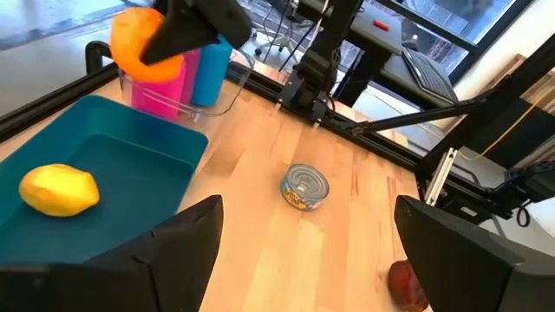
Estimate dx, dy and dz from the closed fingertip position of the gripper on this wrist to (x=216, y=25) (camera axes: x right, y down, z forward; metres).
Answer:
(-0.072, -0.148, 0.160)

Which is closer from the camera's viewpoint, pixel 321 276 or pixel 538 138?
pixel 321 276

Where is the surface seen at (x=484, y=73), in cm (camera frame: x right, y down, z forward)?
(197.2, -82.9, 268.3)

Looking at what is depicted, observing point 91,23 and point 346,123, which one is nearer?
point 346,123

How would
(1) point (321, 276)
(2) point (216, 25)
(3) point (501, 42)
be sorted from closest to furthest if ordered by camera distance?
(2) point (216, 25) < (1) point (321, 276) < (3) point (501, 42)

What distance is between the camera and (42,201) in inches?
12.43

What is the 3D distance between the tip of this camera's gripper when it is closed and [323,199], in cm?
41.3

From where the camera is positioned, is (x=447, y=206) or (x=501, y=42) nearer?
(x=447, y=206)

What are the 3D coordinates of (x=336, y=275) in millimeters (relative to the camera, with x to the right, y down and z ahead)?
(89, 183, 441)

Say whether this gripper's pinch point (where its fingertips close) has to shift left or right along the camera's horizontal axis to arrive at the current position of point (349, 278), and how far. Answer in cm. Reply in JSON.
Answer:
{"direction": "right", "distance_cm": 9.9}

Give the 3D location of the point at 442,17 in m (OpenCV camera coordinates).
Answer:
(1.687, -1.468, 2.885)

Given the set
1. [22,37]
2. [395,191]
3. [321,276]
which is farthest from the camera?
[22,37]

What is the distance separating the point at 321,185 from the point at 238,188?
0.156 metres

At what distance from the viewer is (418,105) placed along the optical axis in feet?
3.801

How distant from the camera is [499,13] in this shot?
258.6 centimetres

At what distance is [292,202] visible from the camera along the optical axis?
508 mm

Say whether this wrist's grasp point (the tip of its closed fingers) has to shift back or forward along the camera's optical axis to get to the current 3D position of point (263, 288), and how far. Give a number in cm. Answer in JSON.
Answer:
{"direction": "forward", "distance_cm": 27.1}

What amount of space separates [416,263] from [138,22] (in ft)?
1.003

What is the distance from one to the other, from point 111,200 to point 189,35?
0.253 metres

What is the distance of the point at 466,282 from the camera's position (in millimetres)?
70

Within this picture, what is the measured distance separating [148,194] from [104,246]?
0.095m

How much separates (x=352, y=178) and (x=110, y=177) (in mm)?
475

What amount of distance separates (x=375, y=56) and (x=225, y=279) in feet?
3.634

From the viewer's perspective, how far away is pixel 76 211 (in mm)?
339

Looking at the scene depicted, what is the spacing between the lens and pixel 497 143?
11.159ft

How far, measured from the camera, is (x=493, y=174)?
3.277 metres

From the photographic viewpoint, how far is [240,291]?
14.41 inches
